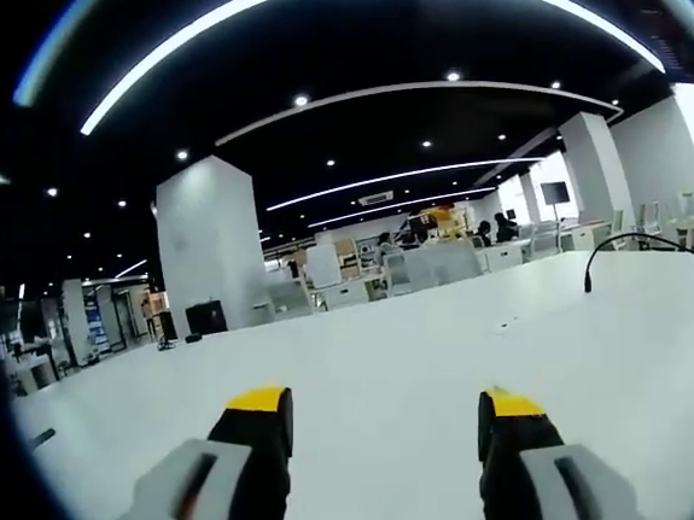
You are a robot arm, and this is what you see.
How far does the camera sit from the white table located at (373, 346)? Roughly 0.476 meters.
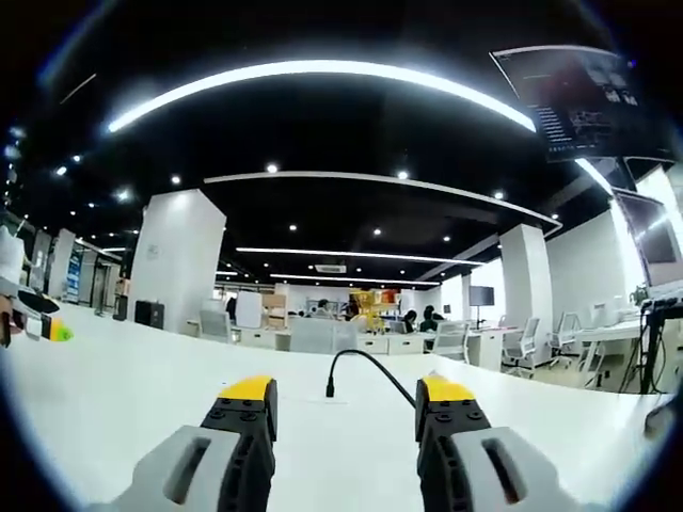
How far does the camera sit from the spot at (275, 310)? Roughly 3.162 meters.
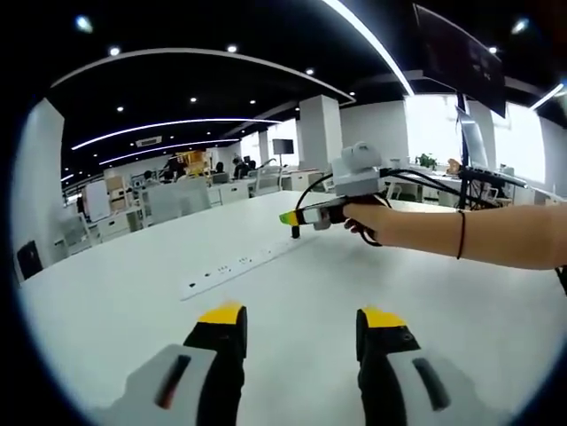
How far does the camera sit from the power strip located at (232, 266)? Roughly 0.299 meters.
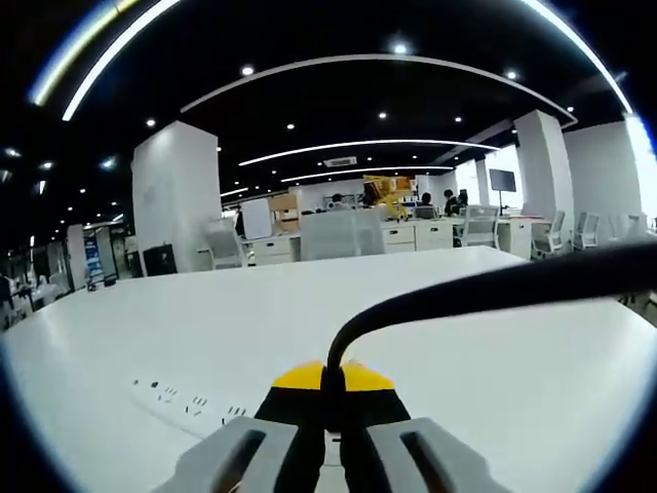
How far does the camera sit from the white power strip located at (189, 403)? Roughly 0.137 meters.
